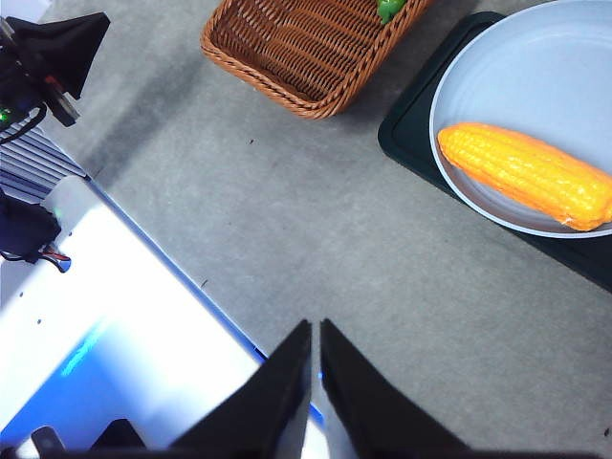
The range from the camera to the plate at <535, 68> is 368 millimeters.
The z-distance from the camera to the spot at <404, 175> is 391 millimeters.
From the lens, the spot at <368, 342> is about 358 millimeters away.
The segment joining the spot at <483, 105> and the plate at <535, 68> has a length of 50 millimeters.
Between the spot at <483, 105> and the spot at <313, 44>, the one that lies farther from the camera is the spot at <313, 44>.
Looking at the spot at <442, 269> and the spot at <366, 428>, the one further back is the spot at <442, 269>.
